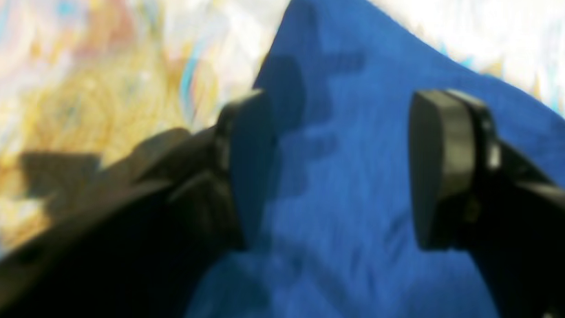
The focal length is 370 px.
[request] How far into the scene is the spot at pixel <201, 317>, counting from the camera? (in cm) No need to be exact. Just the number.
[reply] 21
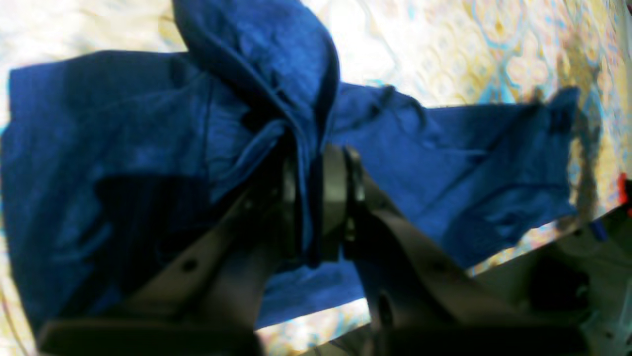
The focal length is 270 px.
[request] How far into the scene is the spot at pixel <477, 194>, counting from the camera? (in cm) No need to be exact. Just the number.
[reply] 25
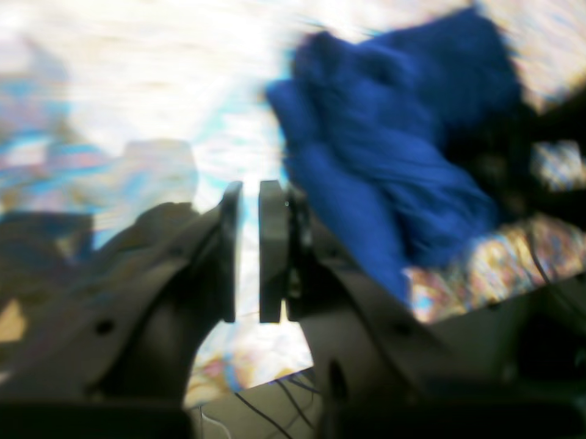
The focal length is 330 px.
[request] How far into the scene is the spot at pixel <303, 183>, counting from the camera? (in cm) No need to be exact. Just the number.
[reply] 21
